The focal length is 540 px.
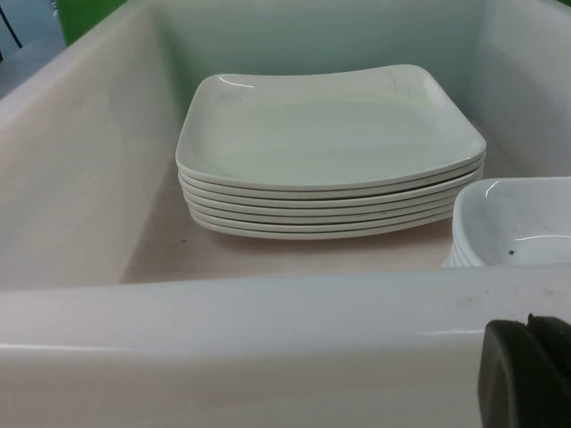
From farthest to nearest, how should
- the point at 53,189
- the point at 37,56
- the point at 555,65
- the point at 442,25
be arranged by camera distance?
the point at 37,56
the point at 442,25
the point at 555,65
the point at 53,189

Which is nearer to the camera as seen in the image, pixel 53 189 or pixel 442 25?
pixel 53 189

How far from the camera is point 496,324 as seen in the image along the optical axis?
10.9cm

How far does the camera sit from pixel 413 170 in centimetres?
39.6

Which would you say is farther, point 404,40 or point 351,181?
point 404,40

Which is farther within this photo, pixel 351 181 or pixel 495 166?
pixel 495 166

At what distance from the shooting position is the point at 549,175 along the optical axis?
0.41 meters

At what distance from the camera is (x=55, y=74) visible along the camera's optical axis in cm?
34.6

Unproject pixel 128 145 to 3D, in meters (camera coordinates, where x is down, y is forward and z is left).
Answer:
(-0.054, 0.436, 0.124)

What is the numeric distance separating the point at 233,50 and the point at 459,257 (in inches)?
15.37

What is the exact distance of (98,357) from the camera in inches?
5.85

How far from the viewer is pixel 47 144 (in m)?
0.31

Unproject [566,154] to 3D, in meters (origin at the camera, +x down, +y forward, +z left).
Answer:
(-0.045, 0.391, -0.211)

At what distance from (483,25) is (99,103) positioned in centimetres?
38.7

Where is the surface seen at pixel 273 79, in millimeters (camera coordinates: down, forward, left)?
(-137, 553, 12)

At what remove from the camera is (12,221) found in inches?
10.79

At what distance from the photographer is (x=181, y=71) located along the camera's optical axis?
58.5 cm

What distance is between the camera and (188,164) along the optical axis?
39.9 centimetres

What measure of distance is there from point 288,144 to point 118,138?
0.14m

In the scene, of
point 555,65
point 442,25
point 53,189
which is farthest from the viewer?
point 442,25

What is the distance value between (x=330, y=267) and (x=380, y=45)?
292 mm

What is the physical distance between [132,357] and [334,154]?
31.8 centimetres

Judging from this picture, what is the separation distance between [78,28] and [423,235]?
0.41 m
